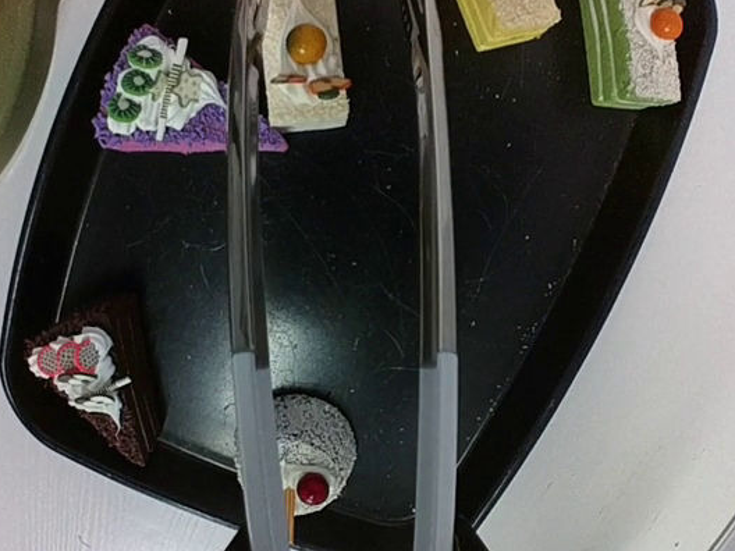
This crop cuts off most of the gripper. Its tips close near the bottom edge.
Prompt: The yellow cake at pixel (510, 10): still ahead of the fingertips after they advance 20 centimeters in the direction they face? Return a boolean.
Response: False

Prompt: Please state the horizontal and vertical adjustment that aligns the gripper's axis with the black tray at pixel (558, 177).
Response: 9.1 centimeters right, 4.9 centimeters up.

Prompt: Lateral offset, tool tip to the chocolate wedge cake at pixel (92, 358)?
Response: 10.1 centimeters left.

Prompt: How far left/right must the TCP travel to sit in line with the yellow cake at pixel (510, 10)?
Response: 5.6 centimeters right.

Prompt: Determine whether the green layered cake at pixel (629, 17) is positioned to the right of the gripper in the frame. Return a boolean.
Response: True

Prompt: If the gripper moves 30 centimeters in the direction it points, is it still short of the black tray, or not? Return a boolean.
Response: False

